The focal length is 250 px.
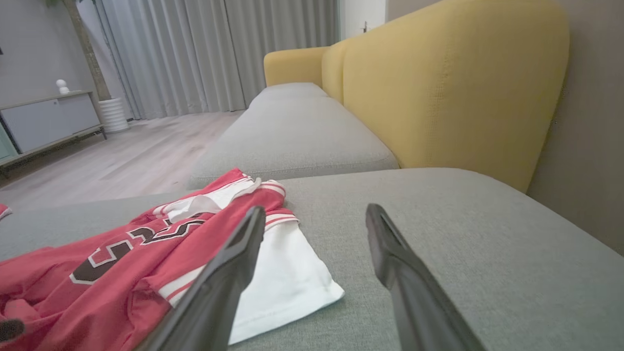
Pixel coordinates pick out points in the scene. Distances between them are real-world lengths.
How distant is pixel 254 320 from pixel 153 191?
140.4 cm

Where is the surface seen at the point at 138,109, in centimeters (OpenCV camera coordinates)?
(-241.2, -91.2, 352.8)

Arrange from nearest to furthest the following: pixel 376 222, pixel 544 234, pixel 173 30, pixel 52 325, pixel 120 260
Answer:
pixel 376 222 < pixel 52 325 < pixel 120 260 < pixel 544 234 < pixel 173 30

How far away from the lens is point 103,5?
3051 mm

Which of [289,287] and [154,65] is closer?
[289,287]

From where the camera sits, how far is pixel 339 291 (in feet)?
0.696

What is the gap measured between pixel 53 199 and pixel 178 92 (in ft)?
8.270

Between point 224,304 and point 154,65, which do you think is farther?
point 154,65

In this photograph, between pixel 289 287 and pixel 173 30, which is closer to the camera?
pixel 289 287

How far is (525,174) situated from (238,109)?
3505 mm

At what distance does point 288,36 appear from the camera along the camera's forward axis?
3.359 metres

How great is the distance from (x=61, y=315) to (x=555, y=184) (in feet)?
2.809

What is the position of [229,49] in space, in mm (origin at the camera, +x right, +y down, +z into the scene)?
(-1056, -1616, 3333)

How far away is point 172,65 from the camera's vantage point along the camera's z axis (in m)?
3.369

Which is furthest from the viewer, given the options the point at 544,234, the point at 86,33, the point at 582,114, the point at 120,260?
the point at 86,33

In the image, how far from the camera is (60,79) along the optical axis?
248.3 centimetres

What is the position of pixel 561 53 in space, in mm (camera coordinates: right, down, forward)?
(502, -247, 498)

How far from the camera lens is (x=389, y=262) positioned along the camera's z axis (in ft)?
0.268

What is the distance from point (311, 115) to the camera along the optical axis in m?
1.033

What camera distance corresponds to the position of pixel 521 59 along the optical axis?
498 millimetres

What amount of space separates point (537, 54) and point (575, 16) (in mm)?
124

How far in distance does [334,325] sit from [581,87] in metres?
0.685

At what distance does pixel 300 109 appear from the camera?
1159 mm
